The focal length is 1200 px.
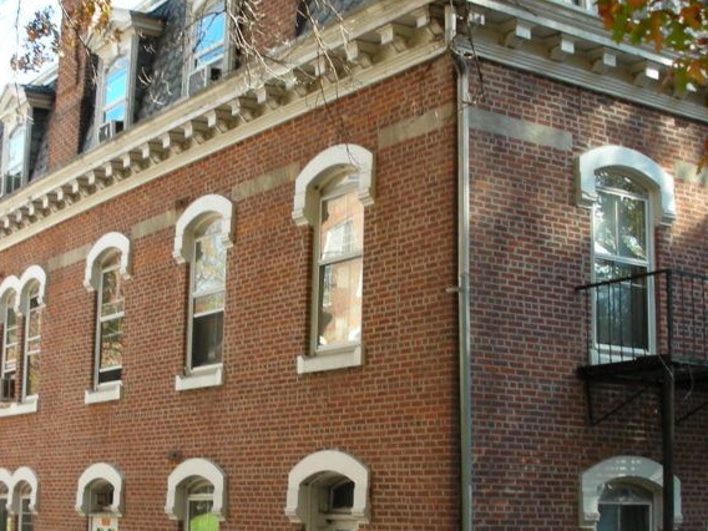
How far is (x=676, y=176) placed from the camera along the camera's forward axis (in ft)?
47.6

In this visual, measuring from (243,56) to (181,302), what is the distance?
3.49 m

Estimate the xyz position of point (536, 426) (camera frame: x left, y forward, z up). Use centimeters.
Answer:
(-189, 1244, -168)

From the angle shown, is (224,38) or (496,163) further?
(224,38)

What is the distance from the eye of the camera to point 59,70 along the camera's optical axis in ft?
71.1

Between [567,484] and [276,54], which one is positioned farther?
[276,54]

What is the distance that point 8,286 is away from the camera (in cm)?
2197

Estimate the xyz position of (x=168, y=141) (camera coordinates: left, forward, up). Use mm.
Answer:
(2628, 17018, 1757)

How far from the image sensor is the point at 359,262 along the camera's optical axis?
541 inches

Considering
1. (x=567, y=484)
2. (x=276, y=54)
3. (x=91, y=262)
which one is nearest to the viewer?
(x=567, y=484)

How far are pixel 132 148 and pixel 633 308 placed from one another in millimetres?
7871

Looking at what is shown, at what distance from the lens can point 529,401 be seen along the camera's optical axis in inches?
489

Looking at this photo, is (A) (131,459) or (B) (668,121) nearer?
(B) (668,121)

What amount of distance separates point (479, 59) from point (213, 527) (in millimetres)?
6988

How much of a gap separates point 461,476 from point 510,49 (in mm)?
4574

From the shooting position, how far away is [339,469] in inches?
512

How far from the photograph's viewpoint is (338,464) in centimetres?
1305

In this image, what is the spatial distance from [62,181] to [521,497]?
10.8 meters

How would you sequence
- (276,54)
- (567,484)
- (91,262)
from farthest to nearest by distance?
1. (91,262)
2. (276,54)
3. (567,484)

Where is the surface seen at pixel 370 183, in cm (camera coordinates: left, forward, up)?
(-18, 1333, 90)

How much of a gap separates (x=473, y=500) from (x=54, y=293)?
10.9m

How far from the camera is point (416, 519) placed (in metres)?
12.0

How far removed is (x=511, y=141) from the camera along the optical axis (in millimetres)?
12920
